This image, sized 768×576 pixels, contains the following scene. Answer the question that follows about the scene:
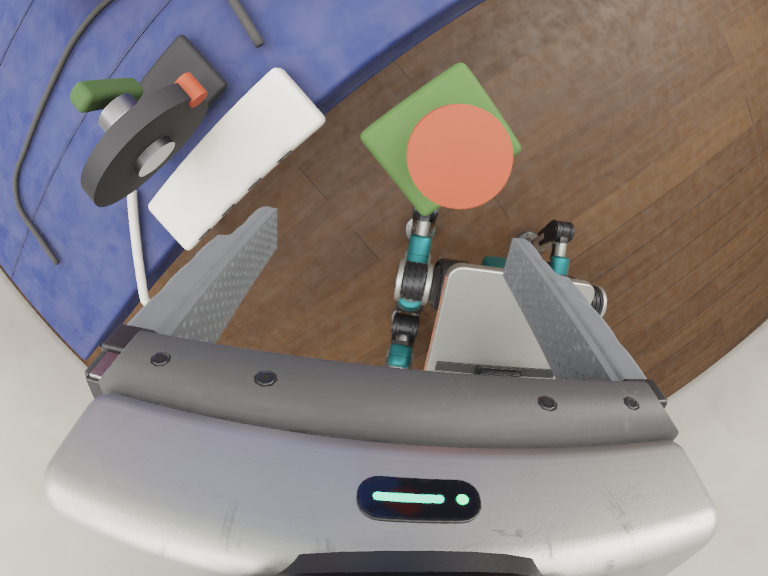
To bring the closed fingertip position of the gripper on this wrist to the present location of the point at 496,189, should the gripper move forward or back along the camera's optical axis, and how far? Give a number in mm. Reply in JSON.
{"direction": "forward", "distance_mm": 93}

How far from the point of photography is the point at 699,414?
4.760 ft

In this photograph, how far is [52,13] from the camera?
1.033ft

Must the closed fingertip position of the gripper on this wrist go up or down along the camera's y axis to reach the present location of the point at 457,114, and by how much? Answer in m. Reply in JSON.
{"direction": "up", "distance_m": 0.108}

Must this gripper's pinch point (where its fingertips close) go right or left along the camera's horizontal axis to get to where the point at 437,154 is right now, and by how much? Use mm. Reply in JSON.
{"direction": "right", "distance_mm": 36}

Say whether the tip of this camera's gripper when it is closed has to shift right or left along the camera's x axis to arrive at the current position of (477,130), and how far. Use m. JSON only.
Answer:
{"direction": "right", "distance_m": 0.067}

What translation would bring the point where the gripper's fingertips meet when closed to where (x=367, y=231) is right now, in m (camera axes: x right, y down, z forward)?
(-0.060, -0.163, 1.064)

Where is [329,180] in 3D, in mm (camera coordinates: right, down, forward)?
(-174, -343, 1189)

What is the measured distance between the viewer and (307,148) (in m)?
1.139

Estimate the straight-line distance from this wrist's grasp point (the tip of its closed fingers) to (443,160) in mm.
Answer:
119

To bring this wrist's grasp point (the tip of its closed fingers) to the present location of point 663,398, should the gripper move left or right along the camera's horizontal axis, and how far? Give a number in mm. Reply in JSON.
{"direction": "right", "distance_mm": 78}

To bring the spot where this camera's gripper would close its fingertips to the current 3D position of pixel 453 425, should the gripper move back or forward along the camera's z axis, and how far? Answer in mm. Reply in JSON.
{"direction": "back", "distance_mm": 139}

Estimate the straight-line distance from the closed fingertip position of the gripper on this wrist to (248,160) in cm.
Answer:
29.7

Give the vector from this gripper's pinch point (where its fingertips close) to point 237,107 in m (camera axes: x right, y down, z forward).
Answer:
(-0.174, -0.183, 0.181)

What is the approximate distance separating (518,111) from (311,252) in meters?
0.832

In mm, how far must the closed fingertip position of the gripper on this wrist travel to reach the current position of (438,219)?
1071

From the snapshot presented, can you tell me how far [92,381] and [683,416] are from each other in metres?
2.289

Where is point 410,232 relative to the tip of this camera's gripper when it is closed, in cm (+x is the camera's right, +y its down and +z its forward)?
(8.1, -15.6, 103.8)

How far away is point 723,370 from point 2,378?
3696mm

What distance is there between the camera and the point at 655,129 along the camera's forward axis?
3.424ft
